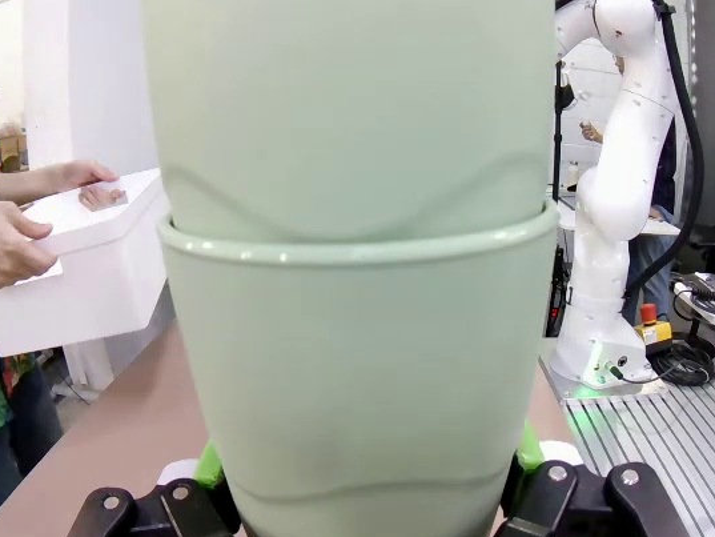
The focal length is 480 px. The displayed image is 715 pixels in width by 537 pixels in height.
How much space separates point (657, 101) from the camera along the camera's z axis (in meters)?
0.662

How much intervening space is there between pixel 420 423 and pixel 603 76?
400.8 cm

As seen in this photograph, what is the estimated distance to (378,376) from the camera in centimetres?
7.2

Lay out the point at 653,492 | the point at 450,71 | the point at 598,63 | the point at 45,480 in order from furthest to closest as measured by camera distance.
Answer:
the point at 598,63
the point at 45,480
the point at 653,492
the point at 450,71

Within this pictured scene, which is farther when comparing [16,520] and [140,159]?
[140,159]

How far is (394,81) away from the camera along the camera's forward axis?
58 mm

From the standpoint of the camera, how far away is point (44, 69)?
158.5 cm

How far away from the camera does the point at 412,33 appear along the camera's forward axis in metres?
0.056

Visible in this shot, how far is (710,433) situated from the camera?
66.3 centimetres

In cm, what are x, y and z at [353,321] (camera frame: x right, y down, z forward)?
(-0.1, 0.8, 6.8)

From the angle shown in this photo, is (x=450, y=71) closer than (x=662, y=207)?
Yes

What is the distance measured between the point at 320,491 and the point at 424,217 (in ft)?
0.173

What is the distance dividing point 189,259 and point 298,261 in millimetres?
18

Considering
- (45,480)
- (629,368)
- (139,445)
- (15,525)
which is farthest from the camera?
(629,368)

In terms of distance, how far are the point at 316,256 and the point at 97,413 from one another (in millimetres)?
599

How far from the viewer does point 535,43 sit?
63 mm

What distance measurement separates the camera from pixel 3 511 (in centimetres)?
35.1

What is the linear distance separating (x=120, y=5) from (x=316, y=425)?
2.471 m

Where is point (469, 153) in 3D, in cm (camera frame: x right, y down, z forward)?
(1.5, -1.6, 6.4)

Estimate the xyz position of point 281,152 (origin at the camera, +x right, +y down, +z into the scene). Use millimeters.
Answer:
(-10, -15, 62)

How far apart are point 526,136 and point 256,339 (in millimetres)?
51

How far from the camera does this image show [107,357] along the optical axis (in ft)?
6.640

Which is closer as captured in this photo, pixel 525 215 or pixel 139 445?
pixel 525 215
